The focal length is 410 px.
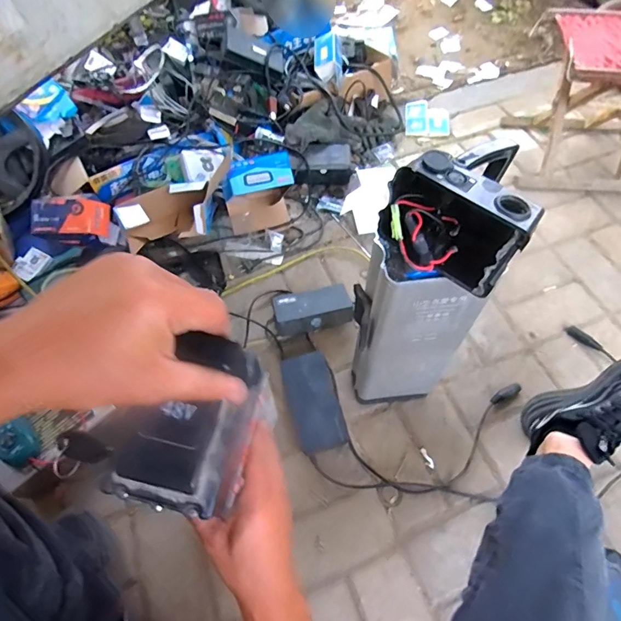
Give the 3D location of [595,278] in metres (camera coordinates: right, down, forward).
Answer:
(0.618, -0.069, 0.898)

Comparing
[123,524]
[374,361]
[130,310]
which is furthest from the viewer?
[123,524]

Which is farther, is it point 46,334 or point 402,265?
point 402,265

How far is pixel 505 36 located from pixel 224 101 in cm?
99.9

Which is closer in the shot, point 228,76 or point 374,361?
point 374,361

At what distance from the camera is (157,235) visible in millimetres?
948

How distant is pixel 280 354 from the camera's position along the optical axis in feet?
2.652

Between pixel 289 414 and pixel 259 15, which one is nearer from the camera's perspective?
pixel 289 414

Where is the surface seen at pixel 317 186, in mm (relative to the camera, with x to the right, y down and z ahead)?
(19, -311, 1040)

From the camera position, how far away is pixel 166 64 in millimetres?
1027

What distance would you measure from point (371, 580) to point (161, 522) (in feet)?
1.124

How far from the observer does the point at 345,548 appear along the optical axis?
66.2 centimetres

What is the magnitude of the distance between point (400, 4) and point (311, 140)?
0.941m

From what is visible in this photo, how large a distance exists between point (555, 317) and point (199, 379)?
0.839 m

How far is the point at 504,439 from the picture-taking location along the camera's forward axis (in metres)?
0.739

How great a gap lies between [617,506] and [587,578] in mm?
346

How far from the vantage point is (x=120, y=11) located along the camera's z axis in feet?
2.716

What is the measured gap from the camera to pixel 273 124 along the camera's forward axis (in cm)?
105.8

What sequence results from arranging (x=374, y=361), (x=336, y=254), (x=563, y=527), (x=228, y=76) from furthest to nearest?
(x=228, y=76) > (x=336, y=254) > (x=374, y=361) > (x=563, y=527)

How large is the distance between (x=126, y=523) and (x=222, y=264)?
0.522m

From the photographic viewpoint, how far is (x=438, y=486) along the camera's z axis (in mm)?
700

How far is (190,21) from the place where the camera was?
1.105 m

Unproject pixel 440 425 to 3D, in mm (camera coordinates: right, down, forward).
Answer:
(235, 209, 752)
